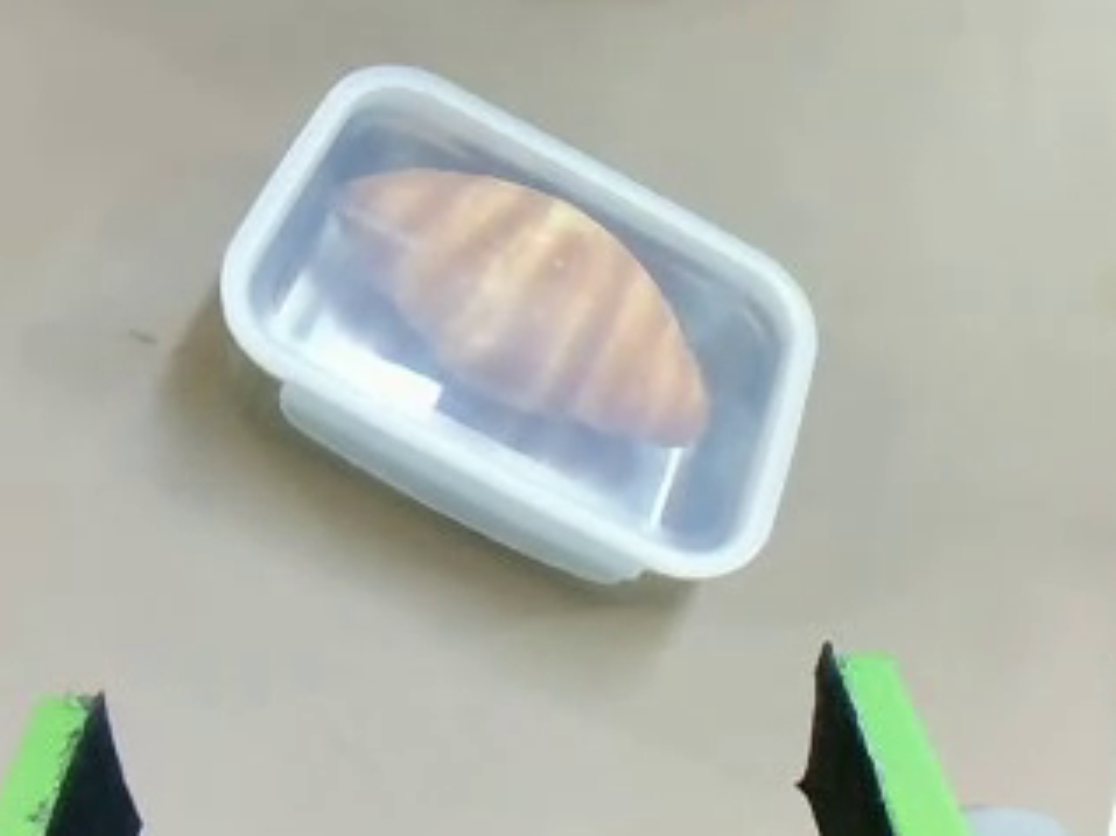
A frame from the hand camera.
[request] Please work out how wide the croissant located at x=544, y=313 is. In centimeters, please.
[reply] roughly 7.0 cm
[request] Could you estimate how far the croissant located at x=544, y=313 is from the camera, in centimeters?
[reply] Looks like 42.1 cm.
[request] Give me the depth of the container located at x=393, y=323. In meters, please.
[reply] Estimated at 0.425 m.
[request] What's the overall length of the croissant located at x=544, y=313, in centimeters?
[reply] About 14.0 cm.
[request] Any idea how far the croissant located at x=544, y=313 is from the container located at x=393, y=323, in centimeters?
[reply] That's roughly 5.0 cm.
